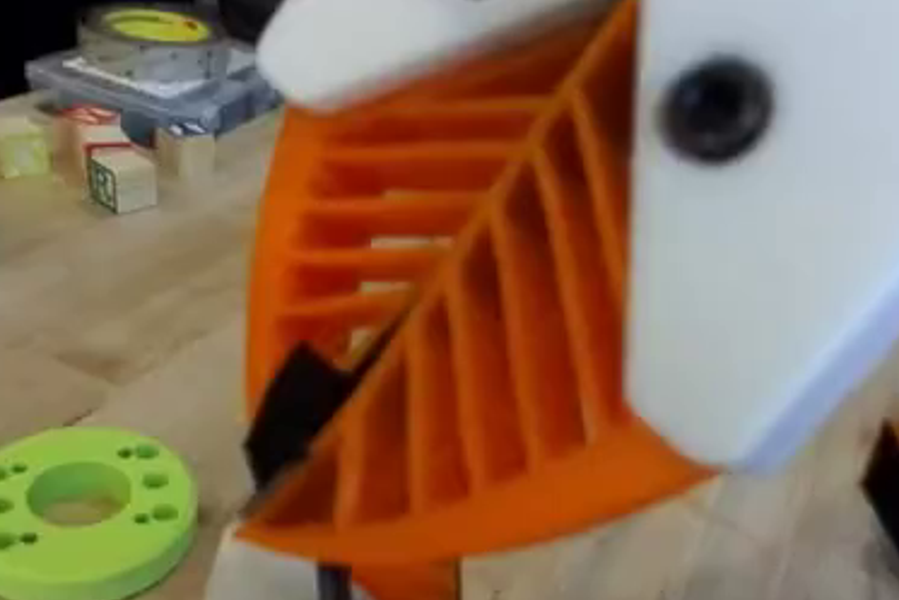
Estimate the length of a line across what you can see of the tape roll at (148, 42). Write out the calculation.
Physical size ≈ 10.1 cm
Edge pixels: (80, 43), (218, 43)
Size in the image = 218 - 80 = 138 px
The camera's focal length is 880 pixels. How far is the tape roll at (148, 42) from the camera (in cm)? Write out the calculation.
Distance from the camera = focal length * physical size / size in the image = 880 * 10.1 / 138 = 64.4 cm
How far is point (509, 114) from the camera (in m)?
0.12
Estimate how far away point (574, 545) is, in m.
0.41
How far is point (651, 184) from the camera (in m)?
0.10
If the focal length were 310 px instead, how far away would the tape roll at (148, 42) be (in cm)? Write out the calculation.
Distance from the camera = focal length * physical size / size in the image = 310 * 10.1 / 138 = 22.7 cm
